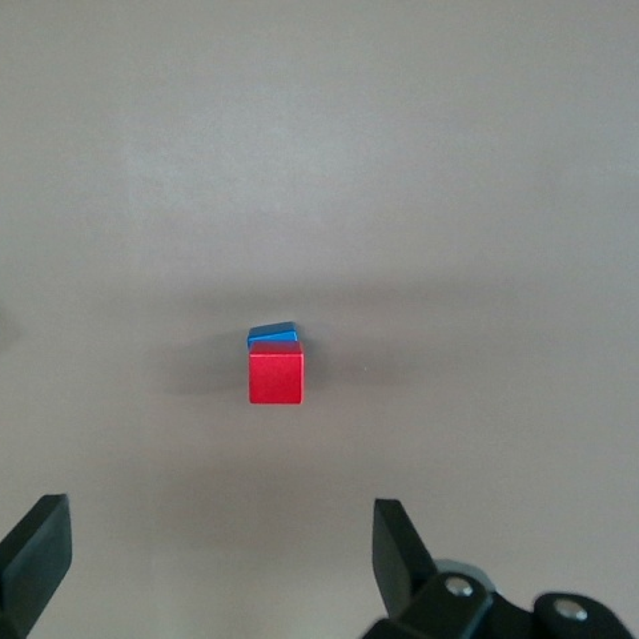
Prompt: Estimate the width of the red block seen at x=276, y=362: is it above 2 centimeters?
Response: yes

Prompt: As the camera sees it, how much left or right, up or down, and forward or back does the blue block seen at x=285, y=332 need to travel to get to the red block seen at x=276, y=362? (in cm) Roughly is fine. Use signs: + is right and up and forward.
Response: -1, -3, -5

